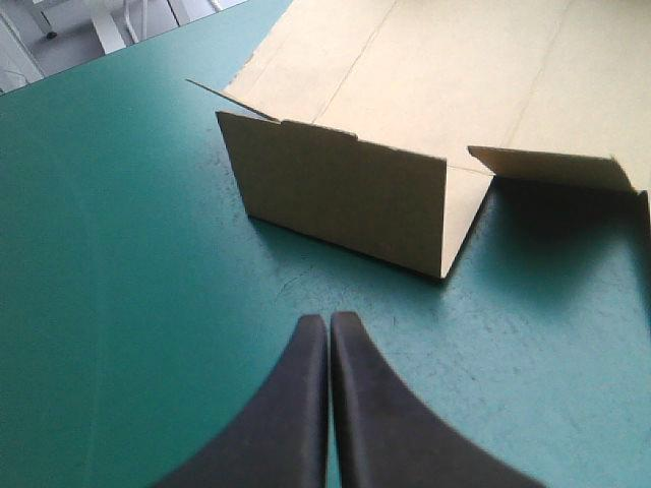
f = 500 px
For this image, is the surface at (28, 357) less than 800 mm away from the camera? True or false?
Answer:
true
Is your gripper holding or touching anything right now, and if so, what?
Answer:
No, your gripper isn't holding or touching anything.
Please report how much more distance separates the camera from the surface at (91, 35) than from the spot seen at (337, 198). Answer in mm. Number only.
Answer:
1905
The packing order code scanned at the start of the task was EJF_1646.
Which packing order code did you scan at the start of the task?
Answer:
The packing order code you scanned was EJF_1646.
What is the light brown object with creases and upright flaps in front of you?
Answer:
a partly unfolded cardboard box
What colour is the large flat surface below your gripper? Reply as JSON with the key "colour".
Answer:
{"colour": "green"}
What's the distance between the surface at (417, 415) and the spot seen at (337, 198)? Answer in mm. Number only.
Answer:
281
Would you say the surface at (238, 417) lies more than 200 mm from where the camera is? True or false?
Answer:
false
